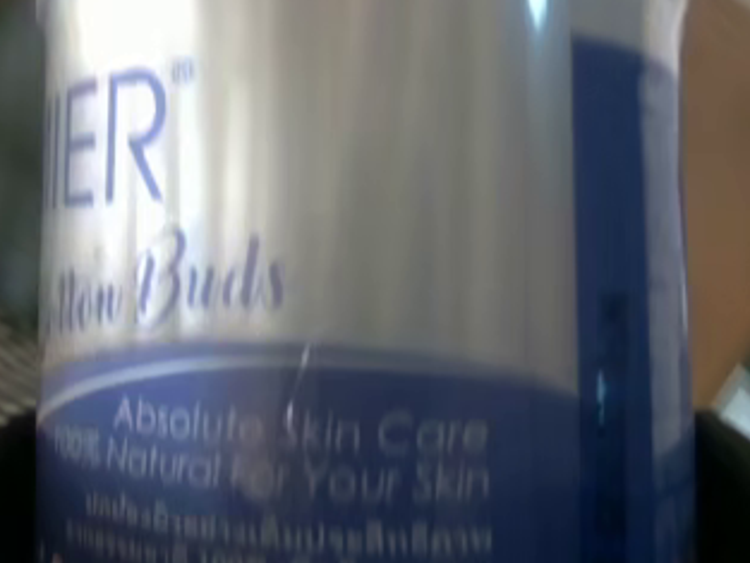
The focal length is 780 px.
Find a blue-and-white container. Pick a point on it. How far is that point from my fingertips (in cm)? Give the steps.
Where the fingertips would meet: pixel (340, 456), depth ≈ 9.5 cm
Blue-and-white container: pixel (367, 331), depth ≈ 6.6 cm
Forward = object depth - fingertip depth = 6.6 - 9.5 = -2.9 cm
Right of the fingertips ≈ 0.3 cm
Down from the fingertips ≈ -2.1 cm
Total distance = sqrt(forward^2 + right^2 + down^2) = sqrt((-2.9)^2 + 0.3^2 + (-2.1)^2) = 3.6 cm
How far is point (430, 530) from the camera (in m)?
0.064
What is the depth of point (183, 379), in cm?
6.8
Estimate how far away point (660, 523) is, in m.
0.073
